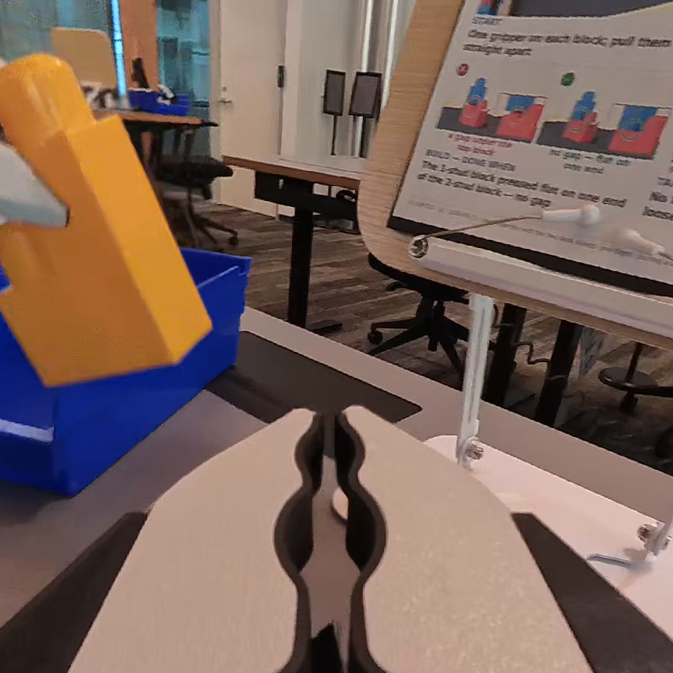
depth to the spot at pixel (59, 405) (mm): 343
real distance the spot at pixel (175, 391) to the spot at pixel (59, 405) (mm): 151
the spot at pixel (317, 431) depth from viewpoint (mm): 116
the spot at pixel (567, 210) depth from viewpoint (mm): 318
spatial distance the spot at pixel (140, 365) to the spot at pixel (317, 431) (mm): 123
